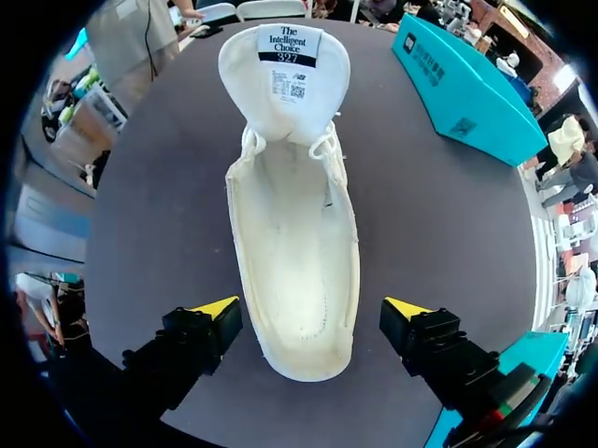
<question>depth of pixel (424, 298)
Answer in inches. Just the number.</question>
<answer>7.9</answer>
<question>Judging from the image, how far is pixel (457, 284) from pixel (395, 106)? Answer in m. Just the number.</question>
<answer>0.297</answer>
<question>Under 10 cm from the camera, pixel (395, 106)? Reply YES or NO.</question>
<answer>NO</answer>
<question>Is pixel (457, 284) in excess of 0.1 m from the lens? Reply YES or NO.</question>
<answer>YES</answer>
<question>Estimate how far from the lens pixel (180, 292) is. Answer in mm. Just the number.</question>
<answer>185</answer>
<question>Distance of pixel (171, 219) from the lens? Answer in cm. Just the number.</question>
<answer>20.3</answer>
